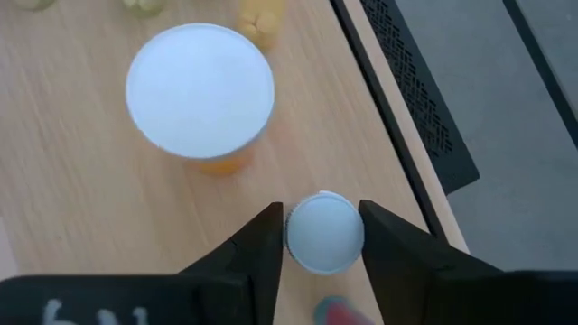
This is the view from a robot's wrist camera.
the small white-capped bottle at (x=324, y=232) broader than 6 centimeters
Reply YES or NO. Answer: NO.
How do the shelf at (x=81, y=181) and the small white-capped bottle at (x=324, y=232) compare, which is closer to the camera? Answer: The small white-capped bottle.
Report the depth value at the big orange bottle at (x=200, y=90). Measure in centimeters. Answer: Approximately 9 centimeters.
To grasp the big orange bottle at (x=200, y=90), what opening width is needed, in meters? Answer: Approximately 0.04 meters.
